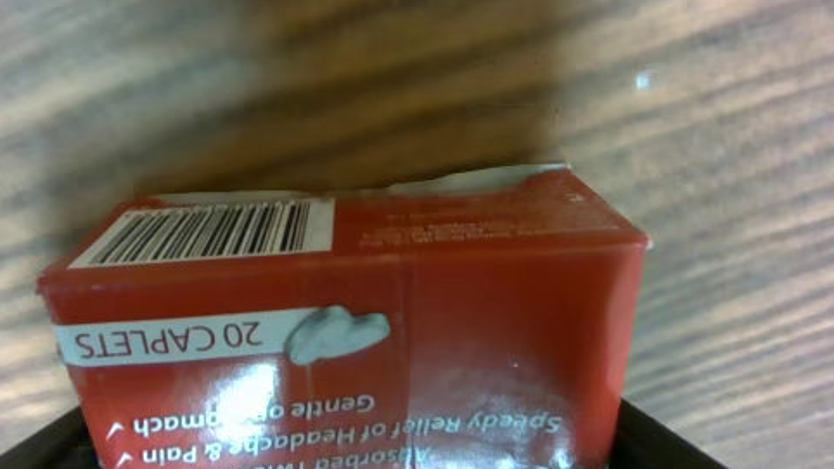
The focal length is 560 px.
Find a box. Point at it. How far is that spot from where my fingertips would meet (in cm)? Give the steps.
Where the fingertips would meet: pixel (348, 411), depth ≈ 9.5 cm
Box: pixel (345, 353), depth ≈ 6.6 cm
Forward = object depth - fingertip depth = 6.6 - 9.5 = -2.9 cm
Right of the fingertips ≈ 0.0 cm
Down from the fingertips ≈ -1.7 cm
Total distance = √(forward² + right² + down²) = √((-2.9)² + 0.0² + (-1.7)²) = 3.4 cm
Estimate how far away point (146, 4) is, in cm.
8.0
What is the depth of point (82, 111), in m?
0.087
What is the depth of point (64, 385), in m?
0.109
